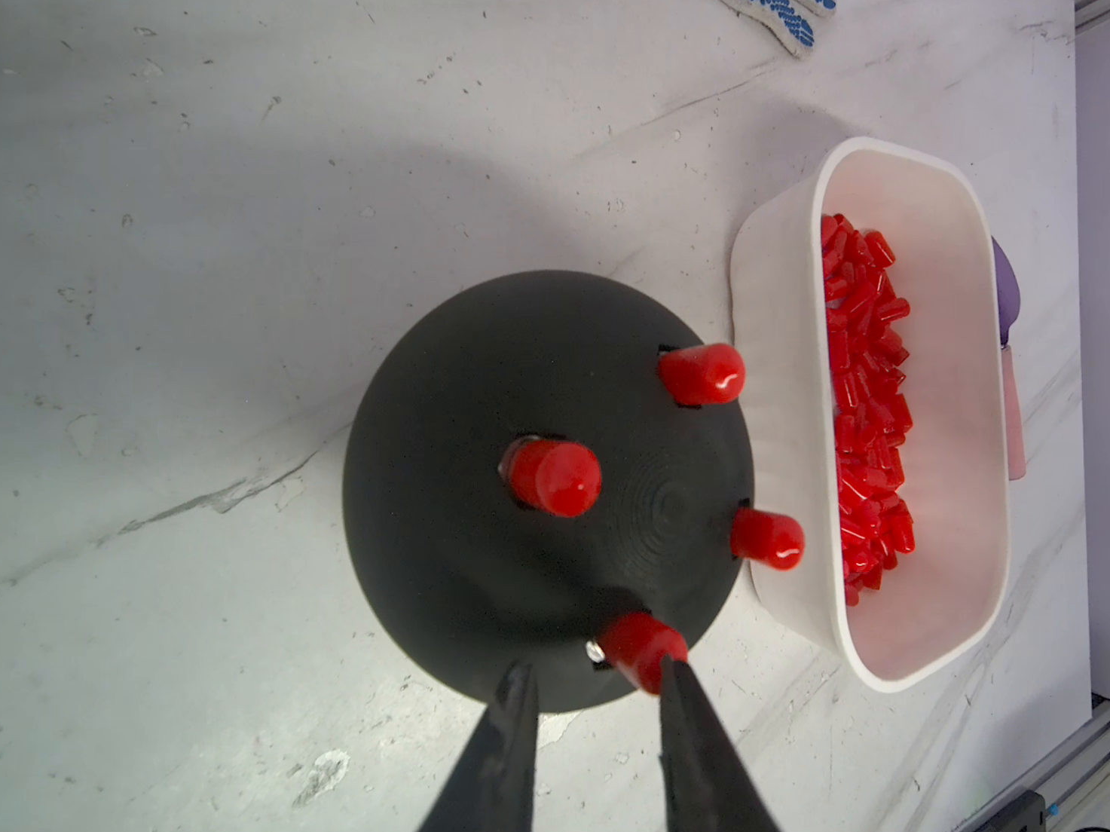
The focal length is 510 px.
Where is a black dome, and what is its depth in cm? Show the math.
Location: (458, 395)
Opposite edges: (345, 457), (731, 519)
Apparent size = √((731 − 345)² + (519 − 457)²) = 391 px
Real size ≈ 8.8 cm
Depth = focal length × real size ÷ apparent size = 510 × 8.8 ÷ 391 = 11.5 cm
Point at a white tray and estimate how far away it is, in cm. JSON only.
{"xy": [779, 288], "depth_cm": 23.7}
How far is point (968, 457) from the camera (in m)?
0.31
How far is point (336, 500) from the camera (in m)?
0.18
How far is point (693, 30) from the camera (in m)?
0.27
